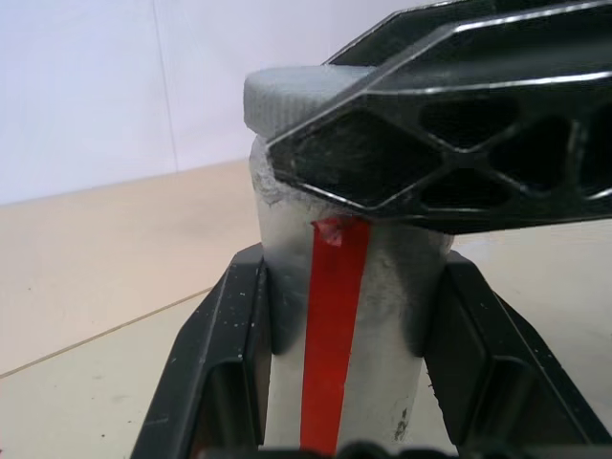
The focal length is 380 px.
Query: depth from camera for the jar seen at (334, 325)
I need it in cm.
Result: 7.4 centimeters
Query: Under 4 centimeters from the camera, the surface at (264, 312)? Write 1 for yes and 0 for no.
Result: 0
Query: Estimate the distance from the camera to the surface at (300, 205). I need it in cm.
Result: 6.6 centimeters
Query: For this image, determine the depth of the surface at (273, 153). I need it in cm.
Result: 6.1 centimeters
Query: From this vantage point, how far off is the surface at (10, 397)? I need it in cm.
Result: 20.8 centimeters
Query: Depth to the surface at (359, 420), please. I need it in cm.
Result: 8.5 centimeters
